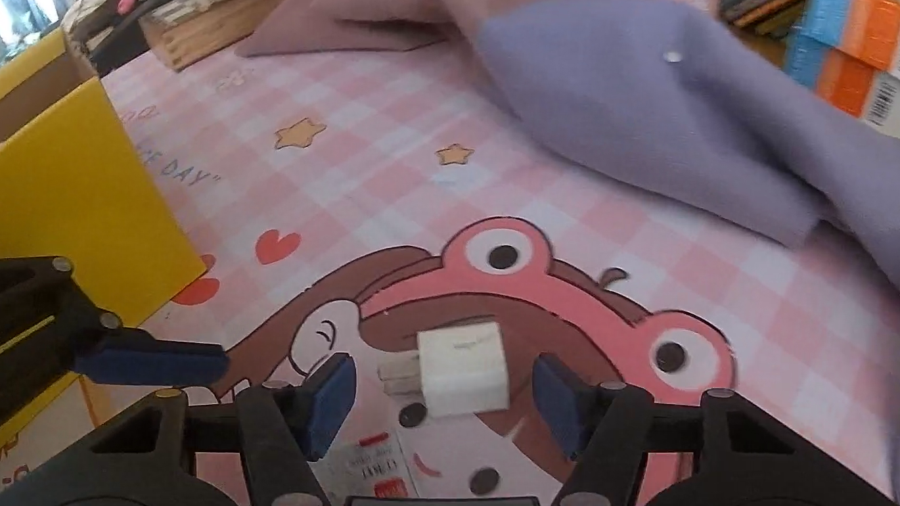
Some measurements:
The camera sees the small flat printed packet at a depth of 147 millimeters.
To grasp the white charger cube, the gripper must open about 29 millimeters.
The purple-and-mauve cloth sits 211 millimeters from the camera.
